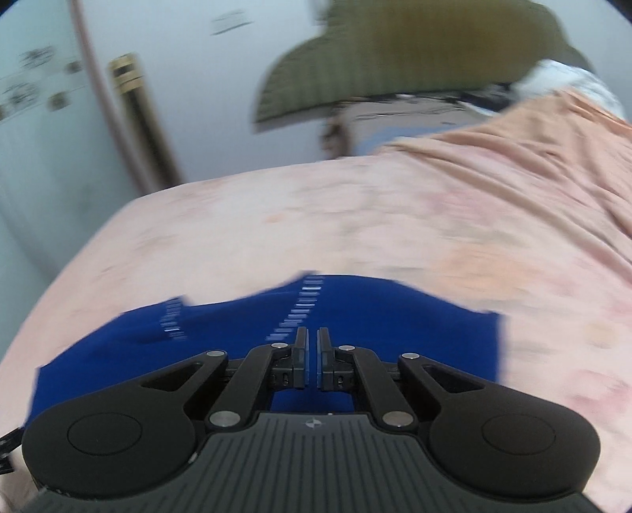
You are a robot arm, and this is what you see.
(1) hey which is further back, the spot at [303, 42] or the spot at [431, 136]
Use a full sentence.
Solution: Given the spot at [303, 42] and the spot at [431, 136], the farther one from the lens is the spot at [303, 42].
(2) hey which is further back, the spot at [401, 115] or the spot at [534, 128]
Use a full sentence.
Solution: Given the spot at [401, 115] and the spot at [534, 128], the farther one from the lens is the spot at [401, 115].
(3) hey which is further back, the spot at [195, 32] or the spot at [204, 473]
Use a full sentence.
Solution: Given the spot at [195, 32] and the spot at [204, 473], the farther one from the lens is the spot at [195, 32].
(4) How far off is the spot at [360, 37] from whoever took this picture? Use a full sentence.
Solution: Looking through the camera, the spot at [360, 37] is about 993 millimetres away.
